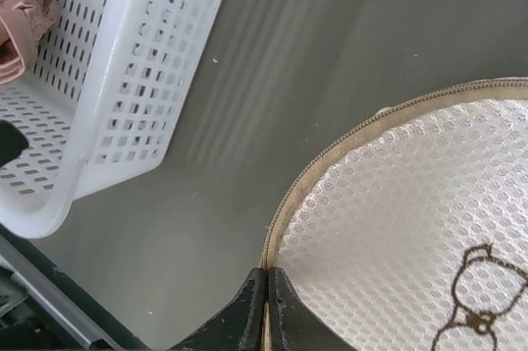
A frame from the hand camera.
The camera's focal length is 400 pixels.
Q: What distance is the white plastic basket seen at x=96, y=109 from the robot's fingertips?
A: 112 mm
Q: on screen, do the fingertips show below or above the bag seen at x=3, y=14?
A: below
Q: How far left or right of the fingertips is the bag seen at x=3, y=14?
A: 199 mm left
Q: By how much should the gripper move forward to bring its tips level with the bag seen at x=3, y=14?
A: 227 mm
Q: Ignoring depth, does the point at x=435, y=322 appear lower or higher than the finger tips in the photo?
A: lower
